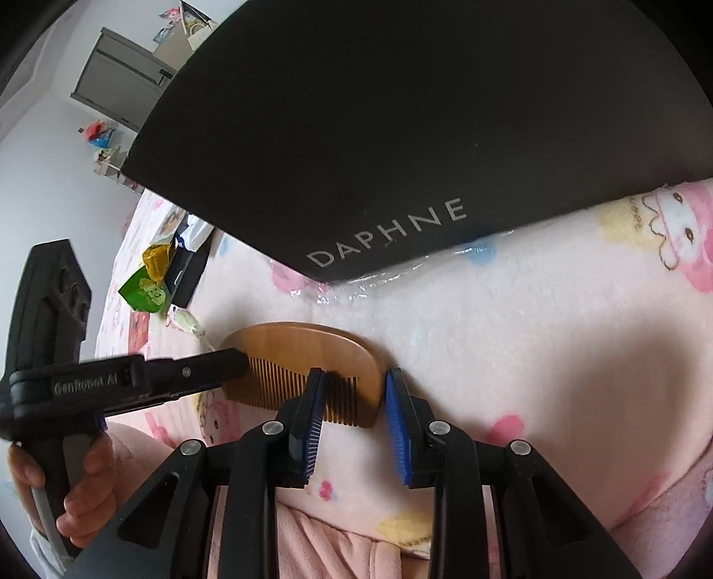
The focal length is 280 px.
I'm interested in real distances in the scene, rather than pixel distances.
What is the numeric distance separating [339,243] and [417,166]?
0.047 m

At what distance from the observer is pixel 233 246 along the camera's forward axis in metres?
0.195

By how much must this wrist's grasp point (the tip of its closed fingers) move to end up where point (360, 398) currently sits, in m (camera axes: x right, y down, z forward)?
(0.002, 0.004, -0.015)

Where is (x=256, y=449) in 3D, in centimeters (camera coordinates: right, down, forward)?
(-2.6, 4.0, 6.5)

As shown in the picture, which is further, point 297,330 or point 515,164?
point 297,330

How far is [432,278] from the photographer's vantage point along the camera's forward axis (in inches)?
4.36

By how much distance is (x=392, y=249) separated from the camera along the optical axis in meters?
0.112

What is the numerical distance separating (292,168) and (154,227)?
49.9 centimetres

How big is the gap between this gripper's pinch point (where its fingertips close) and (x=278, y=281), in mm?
72

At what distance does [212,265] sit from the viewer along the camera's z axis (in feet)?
0.694

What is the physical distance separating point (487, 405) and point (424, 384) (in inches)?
1.05

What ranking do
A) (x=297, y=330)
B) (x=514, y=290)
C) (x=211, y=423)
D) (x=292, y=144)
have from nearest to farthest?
1. (x=292, y=144)
2. (x=514, y=290)
3. (x=297, y=330)
4. (x=211, y=423)

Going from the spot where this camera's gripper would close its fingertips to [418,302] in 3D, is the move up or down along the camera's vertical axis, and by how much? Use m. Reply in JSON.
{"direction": "up", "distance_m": 0.037}

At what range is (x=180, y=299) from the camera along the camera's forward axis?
0.235m

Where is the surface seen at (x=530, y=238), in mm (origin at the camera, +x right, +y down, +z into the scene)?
(70, -26, 90)

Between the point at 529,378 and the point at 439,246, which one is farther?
the point at 439,246

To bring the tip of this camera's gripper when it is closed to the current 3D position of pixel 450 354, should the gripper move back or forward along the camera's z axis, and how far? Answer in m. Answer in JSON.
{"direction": "back", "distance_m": 0.030}

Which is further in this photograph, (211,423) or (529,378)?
(211,423)

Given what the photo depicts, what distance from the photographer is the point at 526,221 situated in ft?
0.296

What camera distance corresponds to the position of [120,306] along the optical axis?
410mm

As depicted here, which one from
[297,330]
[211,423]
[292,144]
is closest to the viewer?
[292,144]

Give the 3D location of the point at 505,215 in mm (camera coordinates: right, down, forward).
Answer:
(58, -34, 89)

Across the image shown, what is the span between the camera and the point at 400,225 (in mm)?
98

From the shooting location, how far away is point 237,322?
0.173m

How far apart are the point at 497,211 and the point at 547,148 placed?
33mm

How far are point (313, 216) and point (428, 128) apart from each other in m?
0.050

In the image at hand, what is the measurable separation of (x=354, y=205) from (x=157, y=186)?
2.72 inches
